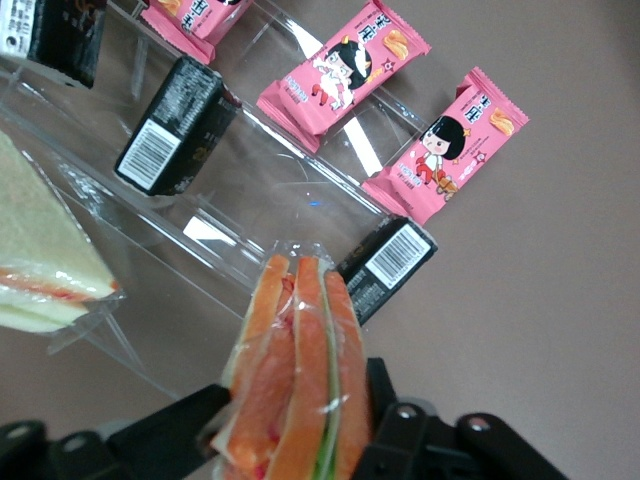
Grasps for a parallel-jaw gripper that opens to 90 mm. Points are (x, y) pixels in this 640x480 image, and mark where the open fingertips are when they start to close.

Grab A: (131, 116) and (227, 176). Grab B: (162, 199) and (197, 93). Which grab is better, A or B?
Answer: A

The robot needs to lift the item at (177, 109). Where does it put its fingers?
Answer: [[144, 102], [230, 163]]

